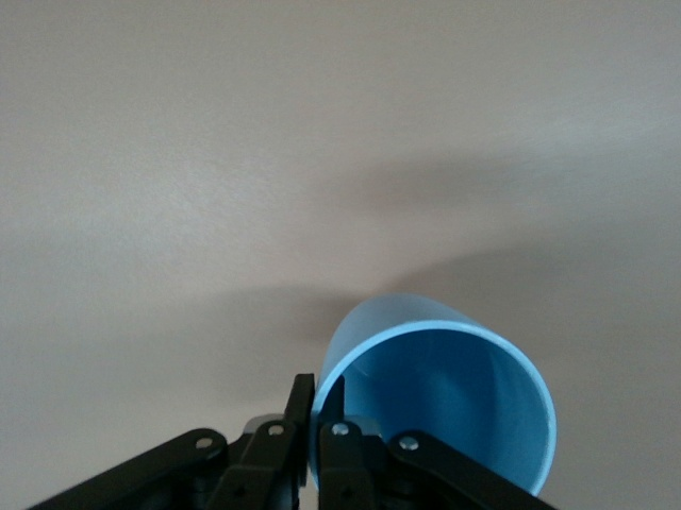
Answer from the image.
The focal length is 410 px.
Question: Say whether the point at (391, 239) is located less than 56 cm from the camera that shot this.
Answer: Yes.

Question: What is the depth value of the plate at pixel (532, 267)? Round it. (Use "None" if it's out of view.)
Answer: None

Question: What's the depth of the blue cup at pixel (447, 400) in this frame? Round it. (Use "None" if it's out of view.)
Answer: About 20 cm.

